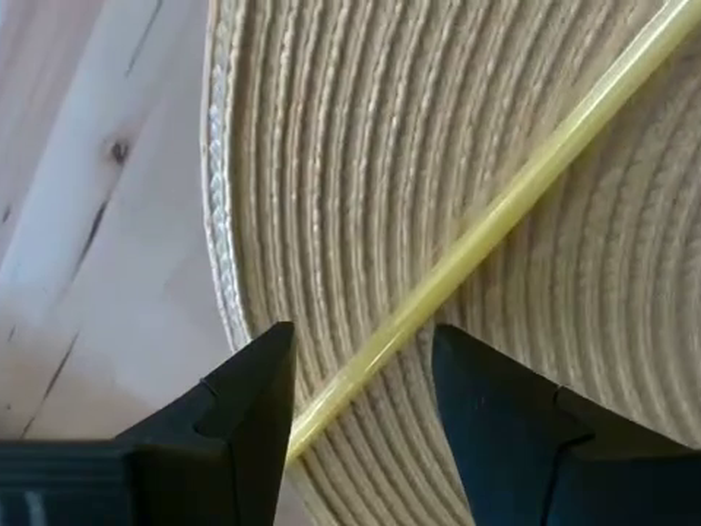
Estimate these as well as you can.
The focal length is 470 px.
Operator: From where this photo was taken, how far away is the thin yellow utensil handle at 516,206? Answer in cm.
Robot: 10.4
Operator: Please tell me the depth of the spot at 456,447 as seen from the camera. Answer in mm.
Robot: 93
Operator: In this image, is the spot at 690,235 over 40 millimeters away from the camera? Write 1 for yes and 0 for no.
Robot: 1
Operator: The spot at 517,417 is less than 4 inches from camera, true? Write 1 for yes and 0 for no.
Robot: 1
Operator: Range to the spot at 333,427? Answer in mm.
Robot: 131
